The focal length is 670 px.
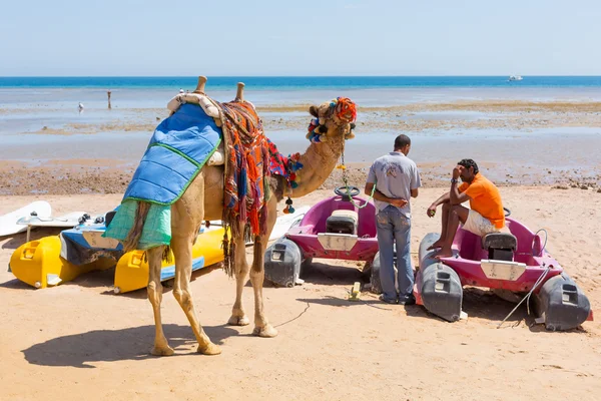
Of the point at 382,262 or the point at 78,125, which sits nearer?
the point at 382,262

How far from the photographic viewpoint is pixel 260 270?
25.1 feet

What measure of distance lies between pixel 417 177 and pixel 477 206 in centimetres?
103

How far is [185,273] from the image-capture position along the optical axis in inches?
251

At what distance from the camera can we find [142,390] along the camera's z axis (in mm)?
5738

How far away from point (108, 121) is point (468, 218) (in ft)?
106

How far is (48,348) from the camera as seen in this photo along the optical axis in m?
6.80

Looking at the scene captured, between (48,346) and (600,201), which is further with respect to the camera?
(600,201)

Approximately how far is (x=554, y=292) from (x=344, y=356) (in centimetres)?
297

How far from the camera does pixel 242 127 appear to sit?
695 cm

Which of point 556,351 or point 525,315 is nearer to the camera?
point 556,351

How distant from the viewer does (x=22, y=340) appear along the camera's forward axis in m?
7.00

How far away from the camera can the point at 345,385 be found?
6.05 m

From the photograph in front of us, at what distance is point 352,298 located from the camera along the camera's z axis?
29.9 ft

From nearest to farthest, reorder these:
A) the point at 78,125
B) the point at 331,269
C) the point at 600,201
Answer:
1. the point at 331,269
2. the point at 600,201
3. the point at 78,125

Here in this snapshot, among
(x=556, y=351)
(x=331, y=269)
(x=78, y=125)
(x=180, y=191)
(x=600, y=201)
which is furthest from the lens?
(x=78, y=125)

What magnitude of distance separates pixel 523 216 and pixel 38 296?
9607 mm

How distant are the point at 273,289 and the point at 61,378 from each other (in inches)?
159

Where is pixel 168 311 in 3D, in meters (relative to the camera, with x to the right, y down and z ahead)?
(-1.63, 1.37, 8.32)

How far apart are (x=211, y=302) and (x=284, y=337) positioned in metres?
1.79

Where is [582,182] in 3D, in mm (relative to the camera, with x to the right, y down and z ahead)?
(8033, -499, 19172)

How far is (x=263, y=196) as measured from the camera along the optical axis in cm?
725

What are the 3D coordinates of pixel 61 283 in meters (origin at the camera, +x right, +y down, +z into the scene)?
(-3.36, 1.16, 9.46)
